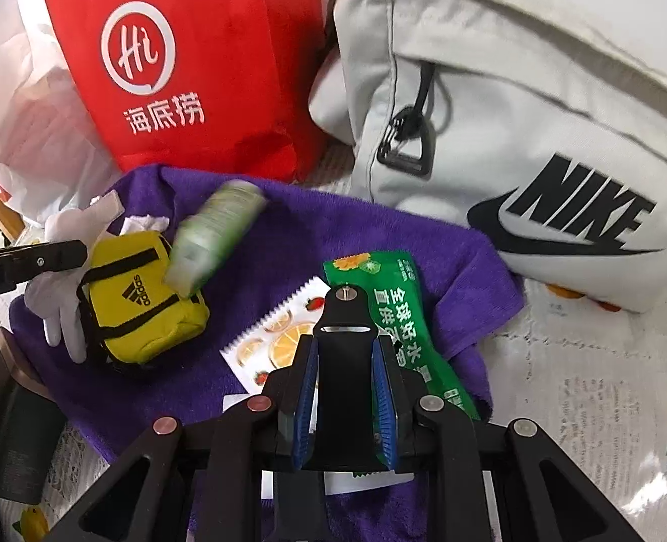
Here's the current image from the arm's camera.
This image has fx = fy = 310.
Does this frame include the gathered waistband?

No.

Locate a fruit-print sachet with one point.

(273, 335)

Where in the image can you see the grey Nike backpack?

(540, 124)

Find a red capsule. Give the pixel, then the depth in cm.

I'd need a view that shows the red capsule, and this one doesn't.

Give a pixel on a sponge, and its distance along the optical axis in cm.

There isn't a sponge in this view.

